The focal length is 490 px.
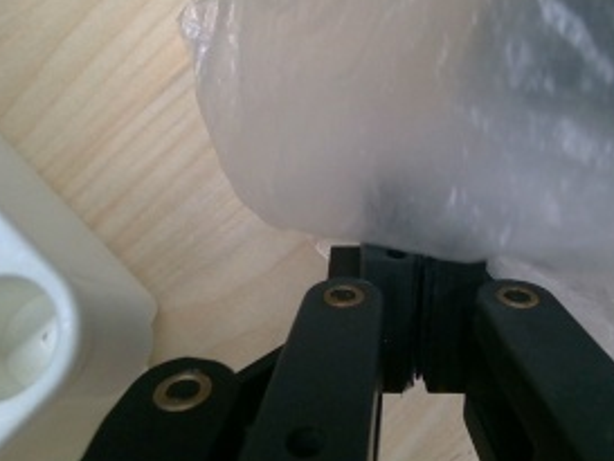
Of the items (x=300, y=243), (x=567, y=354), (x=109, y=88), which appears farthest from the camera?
(x=109, y=88)

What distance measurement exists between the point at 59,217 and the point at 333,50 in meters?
0.093

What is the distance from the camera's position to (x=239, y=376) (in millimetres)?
72

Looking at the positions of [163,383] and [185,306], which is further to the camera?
[185,306]

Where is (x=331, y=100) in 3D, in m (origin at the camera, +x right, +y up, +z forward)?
(0.008, 0.039, 0.145)

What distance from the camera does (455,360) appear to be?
0.266 ft

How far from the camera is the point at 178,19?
16.9cm

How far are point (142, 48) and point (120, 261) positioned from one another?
72 millimetres

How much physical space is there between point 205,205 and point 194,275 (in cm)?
2.1

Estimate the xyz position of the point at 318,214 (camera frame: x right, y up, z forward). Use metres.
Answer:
(0.004, 0.004, 0.136)

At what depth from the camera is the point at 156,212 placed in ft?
0.507

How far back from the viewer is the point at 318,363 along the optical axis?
62mm

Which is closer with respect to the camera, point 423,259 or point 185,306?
point 423,259

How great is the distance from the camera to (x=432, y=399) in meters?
0.132

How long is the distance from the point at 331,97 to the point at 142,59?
6.8 cm

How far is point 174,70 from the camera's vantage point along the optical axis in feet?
0.544

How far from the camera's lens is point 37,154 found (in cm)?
16.4

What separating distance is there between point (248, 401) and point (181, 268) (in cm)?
8.8

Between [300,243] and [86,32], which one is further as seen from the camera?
[86,32]

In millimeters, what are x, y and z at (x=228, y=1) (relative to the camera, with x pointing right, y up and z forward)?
(-26, 77, 167)

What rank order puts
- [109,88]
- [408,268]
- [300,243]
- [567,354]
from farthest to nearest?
[109,88] → [300,243] → [408,268] → [567,354]

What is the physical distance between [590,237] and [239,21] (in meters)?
0.127

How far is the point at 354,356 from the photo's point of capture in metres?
0.063
